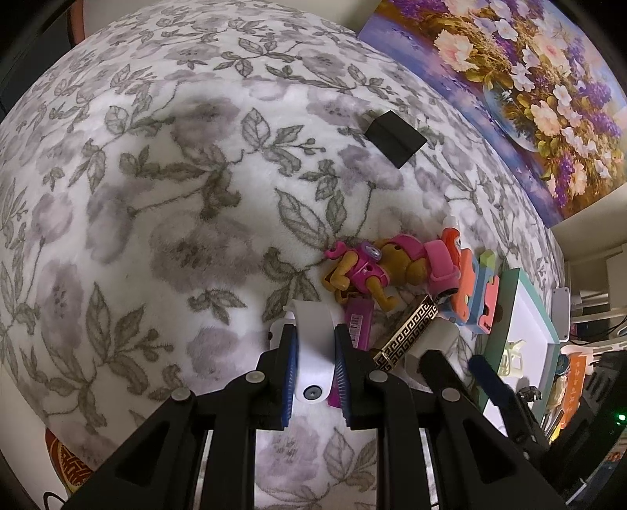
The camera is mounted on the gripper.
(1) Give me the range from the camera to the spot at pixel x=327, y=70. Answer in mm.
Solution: Depth: 224 mm.
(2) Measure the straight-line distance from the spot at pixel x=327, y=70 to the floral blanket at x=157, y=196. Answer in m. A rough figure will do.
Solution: It comes to 0.25 m.
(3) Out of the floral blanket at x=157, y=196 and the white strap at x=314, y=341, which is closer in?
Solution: Pretty sure it's the white strap.
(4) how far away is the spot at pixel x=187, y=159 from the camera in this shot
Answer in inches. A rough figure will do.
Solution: Roughly 6 in.
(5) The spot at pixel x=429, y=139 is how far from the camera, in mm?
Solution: 243 mm or so.
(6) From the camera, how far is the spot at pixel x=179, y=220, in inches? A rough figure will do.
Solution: About 6 in.
